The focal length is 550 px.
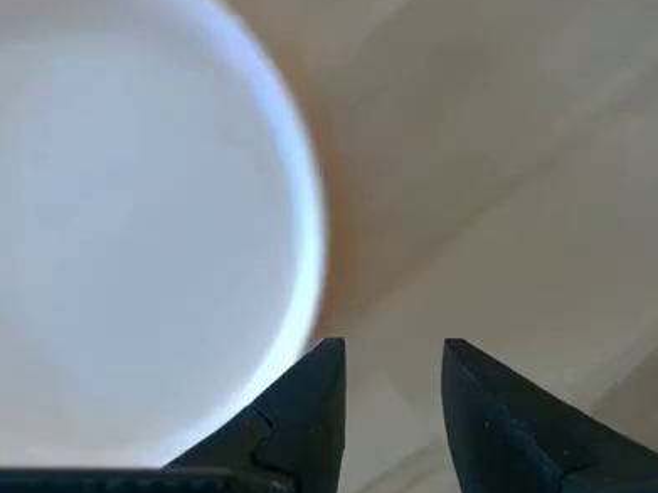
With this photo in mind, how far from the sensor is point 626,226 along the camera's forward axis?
0.568ft

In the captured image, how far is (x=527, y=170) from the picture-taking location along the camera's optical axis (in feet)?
0.572

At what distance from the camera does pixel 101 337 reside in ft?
0.648

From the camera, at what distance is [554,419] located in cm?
6.9

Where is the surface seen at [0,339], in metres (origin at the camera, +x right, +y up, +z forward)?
(-0.119, -0.034, 0.201)

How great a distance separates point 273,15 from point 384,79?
1.60 inches

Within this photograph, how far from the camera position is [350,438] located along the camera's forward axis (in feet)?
0.636

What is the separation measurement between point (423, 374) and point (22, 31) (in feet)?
0.580

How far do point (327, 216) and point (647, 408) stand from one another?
0.129 meters

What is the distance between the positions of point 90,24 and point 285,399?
0.523 ft

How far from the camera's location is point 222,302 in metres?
0.190

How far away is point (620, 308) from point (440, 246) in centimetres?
6.4

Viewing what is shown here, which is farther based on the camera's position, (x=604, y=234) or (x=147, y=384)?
(x=147, y=384)

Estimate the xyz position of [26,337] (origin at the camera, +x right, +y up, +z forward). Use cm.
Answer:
(-11.0, -3.3, 20.0)

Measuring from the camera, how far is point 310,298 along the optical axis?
0.593 ft

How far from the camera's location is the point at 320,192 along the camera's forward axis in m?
0.180

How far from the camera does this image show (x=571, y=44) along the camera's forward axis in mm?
168

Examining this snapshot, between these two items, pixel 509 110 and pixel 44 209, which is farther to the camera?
pixel 44 209

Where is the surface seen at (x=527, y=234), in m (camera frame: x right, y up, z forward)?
(0.066, 0.004, 0.177)

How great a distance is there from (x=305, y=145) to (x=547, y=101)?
0.078 meters
